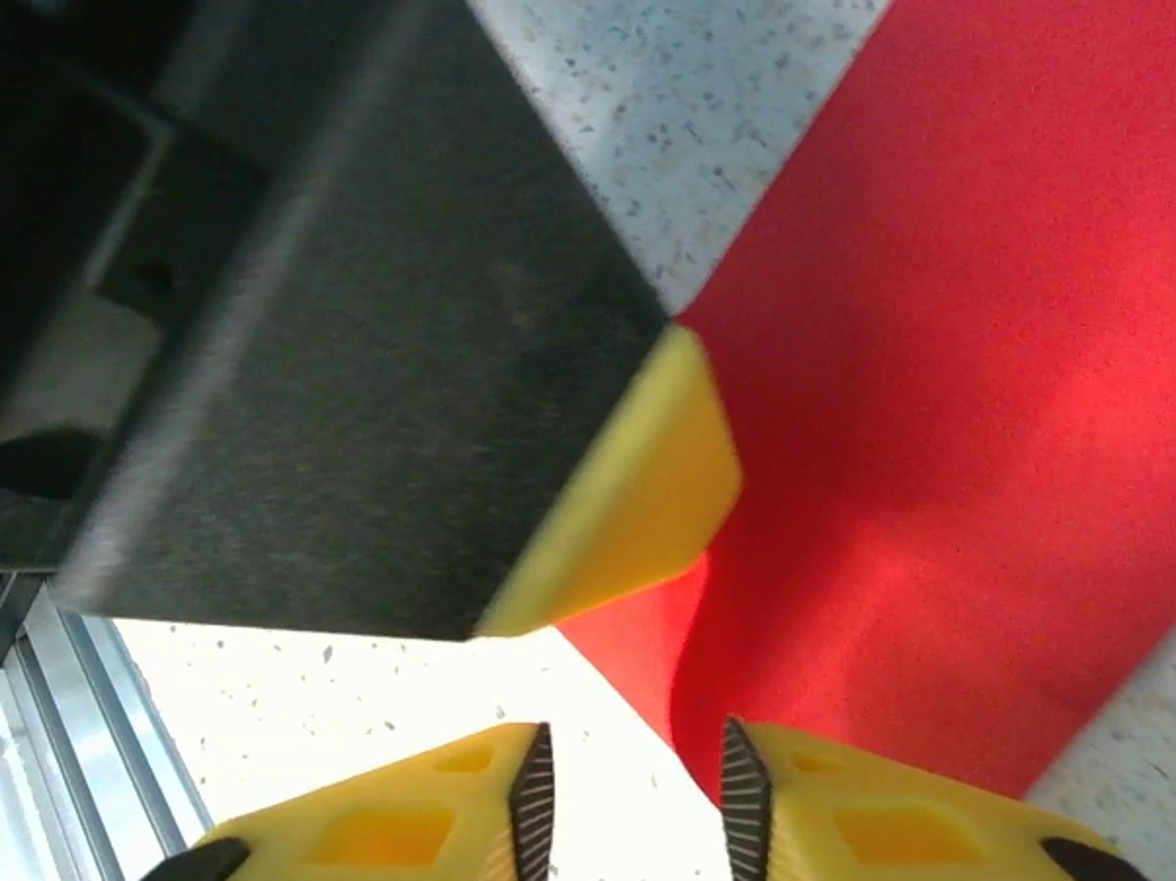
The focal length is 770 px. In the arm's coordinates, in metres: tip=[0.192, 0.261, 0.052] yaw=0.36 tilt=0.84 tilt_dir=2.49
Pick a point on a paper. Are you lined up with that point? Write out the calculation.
Paper: pixel (977, 391)
Going straight down, the gripper lands at: (773, 729)
Offset right in the image ≈ 0.038 m
Offset up in the image ≈ 0.053 m
Image right, in the arm's axes = (cos(yaw), sin(yaw)) = (cos(0.36), sin(0.36)) = (0.936, 0.352)
Image up, in the arm's axes = (-sin(yaw), cos(yaw)) = (-0.352, 0.936)
Move = offset right × image right + offset up × image up = 0.038 × (0.936, 0.352) + 0.053 × (-0.352, 0.936) = (0.017, 0.063) m
New position = tip + move = (0.192, 0.261) + (0.017, 0.063) = (0.209, 0.324) m
Length of the move = √(0.017² + 0.063²) = 0.065 m
Lined up (within 0.02 m)? 0.065 ≥ 0.02, so no
